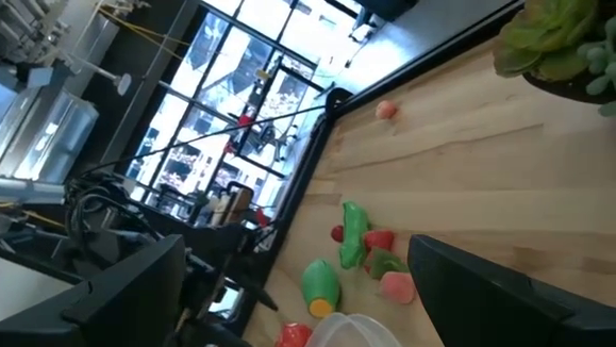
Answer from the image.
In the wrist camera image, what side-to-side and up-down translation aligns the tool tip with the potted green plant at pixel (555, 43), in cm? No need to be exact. 15 centimeters right; 6 centimeters up
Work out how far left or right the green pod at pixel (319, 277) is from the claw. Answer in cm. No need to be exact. 5 centimeters right
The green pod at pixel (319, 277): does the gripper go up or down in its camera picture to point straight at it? down
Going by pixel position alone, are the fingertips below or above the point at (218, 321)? above
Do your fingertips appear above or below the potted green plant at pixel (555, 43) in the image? below
